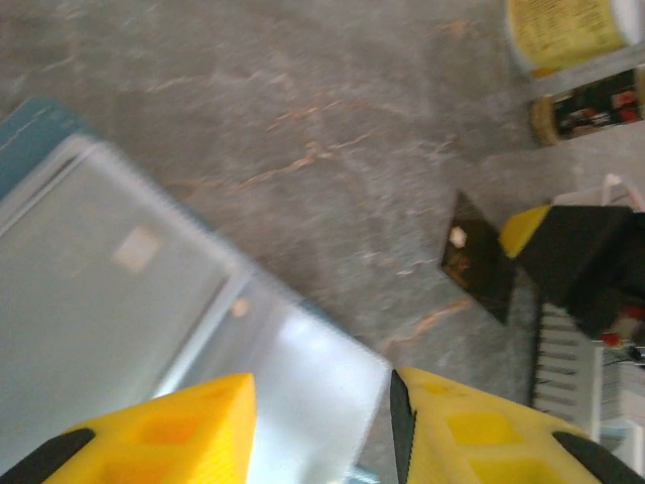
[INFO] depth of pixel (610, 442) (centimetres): 28.2
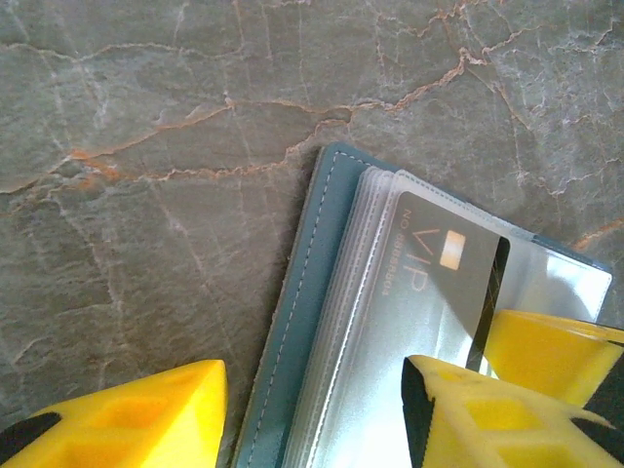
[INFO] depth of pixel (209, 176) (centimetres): 9.5
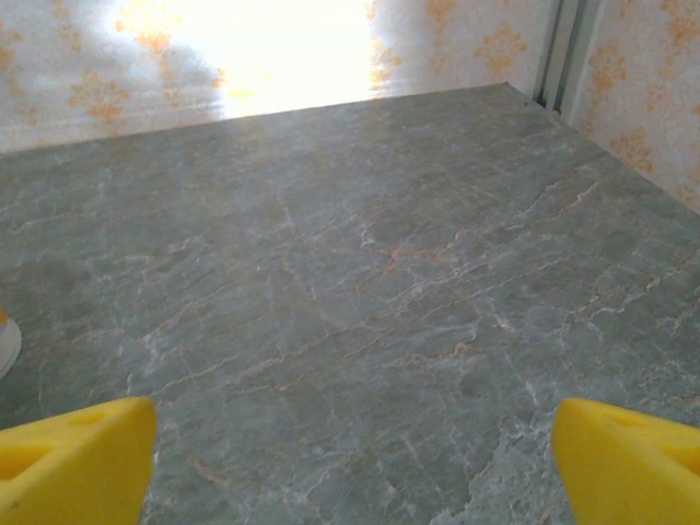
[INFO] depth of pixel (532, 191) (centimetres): 31.9
